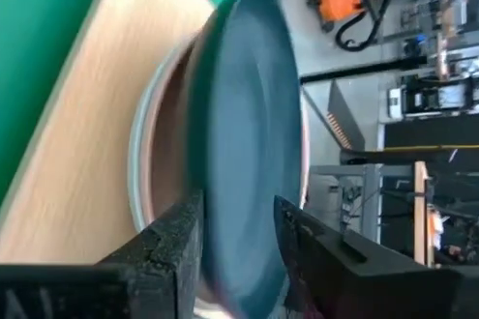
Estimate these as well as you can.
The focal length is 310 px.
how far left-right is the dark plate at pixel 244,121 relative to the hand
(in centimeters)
right by 1.4cm
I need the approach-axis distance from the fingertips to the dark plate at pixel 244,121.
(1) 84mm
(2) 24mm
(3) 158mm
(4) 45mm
(1)
